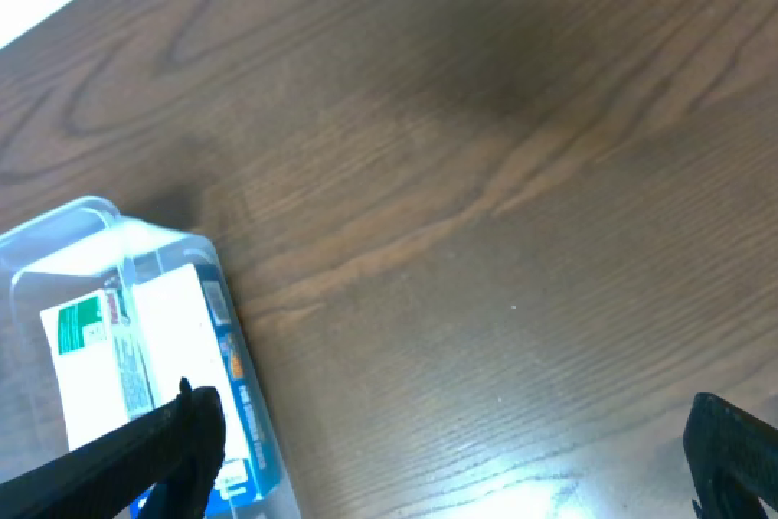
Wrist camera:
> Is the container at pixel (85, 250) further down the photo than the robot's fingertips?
no
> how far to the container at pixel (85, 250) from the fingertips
approx 0.351 m
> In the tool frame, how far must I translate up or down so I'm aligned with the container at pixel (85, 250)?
down 0.060 m
